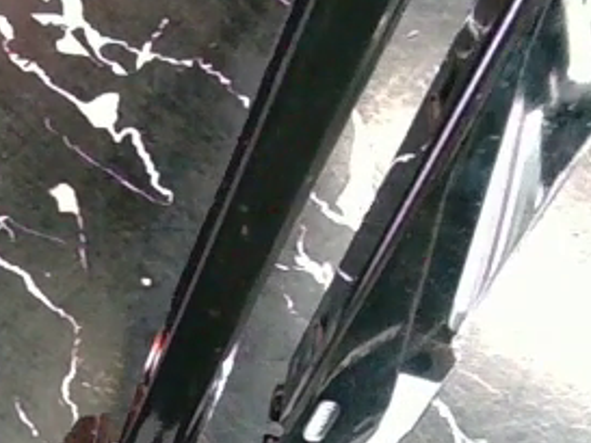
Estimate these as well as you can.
Operator: Tell me: the surface at (x=527, y=35) or the surface at (x=59, y=94), which is nearer the camera?
Robot: the surface at (x=527, y=35)
Operator: Quick one: depth of the surface at (x=473, y=126)?
Robot: 4 inches
Operator: Estimate depth: the surface at (x=418, y=37).
Robot: 8 inches
Operator: What depth does the camera see the surface at (x=187, y=29) at?
Robot: 7 inches
Operator: Work out how far the surface at (x=473, y=126) is from the surface at (x=35, y=3).
Robot: 5 inches
